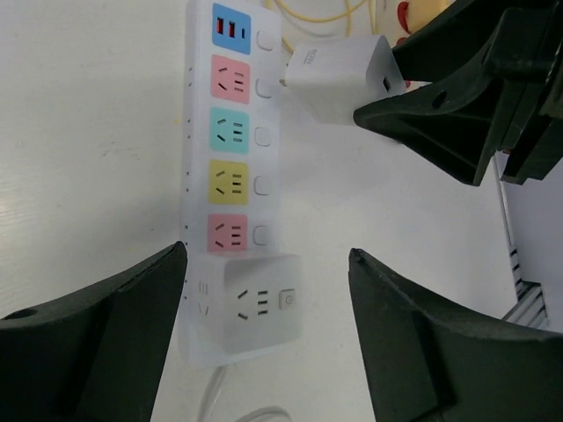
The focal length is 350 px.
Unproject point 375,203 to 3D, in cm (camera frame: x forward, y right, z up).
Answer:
(41.0, 11.3, 1.2)

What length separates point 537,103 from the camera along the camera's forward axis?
10.5 centimetres

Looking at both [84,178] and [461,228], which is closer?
[84,178]

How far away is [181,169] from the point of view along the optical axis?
28.2cm

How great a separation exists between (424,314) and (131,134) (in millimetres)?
250

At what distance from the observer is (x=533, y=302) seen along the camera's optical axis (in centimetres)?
63.5

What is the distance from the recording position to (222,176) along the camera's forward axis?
0.891ft

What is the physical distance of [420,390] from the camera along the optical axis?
0.073 metres

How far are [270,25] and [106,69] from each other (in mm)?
141

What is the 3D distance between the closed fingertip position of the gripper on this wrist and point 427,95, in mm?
100

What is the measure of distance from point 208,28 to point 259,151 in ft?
0.338

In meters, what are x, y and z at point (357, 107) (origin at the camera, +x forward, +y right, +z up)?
(0.202, 0.046, 0.062)

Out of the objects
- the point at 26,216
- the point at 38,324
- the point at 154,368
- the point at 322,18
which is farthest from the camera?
the point at 322,18

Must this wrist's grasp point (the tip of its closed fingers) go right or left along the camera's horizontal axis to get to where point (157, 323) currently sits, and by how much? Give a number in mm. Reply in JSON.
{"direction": "left", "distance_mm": 36}

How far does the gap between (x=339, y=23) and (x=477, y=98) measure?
1.050ft

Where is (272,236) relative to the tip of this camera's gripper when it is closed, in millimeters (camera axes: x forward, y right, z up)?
(145, -1, -3)

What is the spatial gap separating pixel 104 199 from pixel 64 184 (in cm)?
2.7

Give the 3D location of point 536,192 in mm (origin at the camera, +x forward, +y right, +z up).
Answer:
(598, 450, 36)

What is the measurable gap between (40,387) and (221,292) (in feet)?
0.482

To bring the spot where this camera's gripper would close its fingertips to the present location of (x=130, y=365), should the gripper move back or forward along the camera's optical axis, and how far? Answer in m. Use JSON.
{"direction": "back", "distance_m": 0.052}

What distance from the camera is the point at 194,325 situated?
0.250m

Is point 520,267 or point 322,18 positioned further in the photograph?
point 520,267

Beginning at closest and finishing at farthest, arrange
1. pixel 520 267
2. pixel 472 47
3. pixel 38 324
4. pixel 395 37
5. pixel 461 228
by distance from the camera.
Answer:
pixel 38 324
pixel 472 47
pixel 395 37
pixel 461 228
pixel 520 267

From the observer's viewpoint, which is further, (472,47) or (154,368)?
(472,47)

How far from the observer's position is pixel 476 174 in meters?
0.170

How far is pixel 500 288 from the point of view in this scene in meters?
0.571

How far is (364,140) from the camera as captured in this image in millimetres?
402
